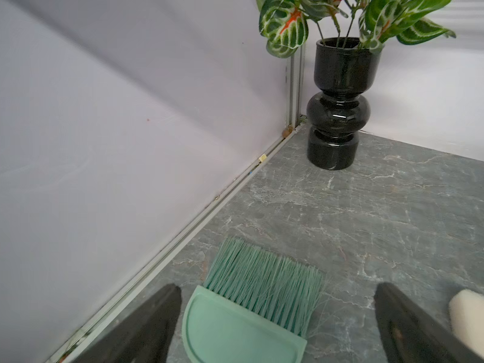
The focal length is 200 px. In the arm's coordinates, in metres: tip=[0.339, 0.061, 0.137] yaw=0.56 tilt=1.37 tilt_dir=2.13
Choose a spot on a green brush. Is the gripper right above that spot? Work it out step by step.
Green brush: at (251, 302)
Going straight down, the gripper lands: below the picture
Gap right in the picture: about -0.023 m
Gap up in the picture: about 0.048 m
Picture right, in the arm's axes = (cos(yaw), sin(yaw)) = (cos(0.56), sin(0.56)) = (0.847, 0.531)
Picture up, in the arm's axes = (-sin(yaw), cos(yaw)) = (-0.531, 0.847)
Move = gap right * picture right + gap up * picture up = -0.023 * (0.847, 0.531) + 0.048 * (-0.531, 0.847) = (-0.045, 0.028) m
New position = tip + move = (0.339, 0.061) + (-0.045, 0.028) = (0.294, 0.089) m
Distance to move = sqrt((-0.045)^2 + 0.028^2) = 0.053 m
Lined up (within 0.02 m)? 0.053 >= 0.02, so no
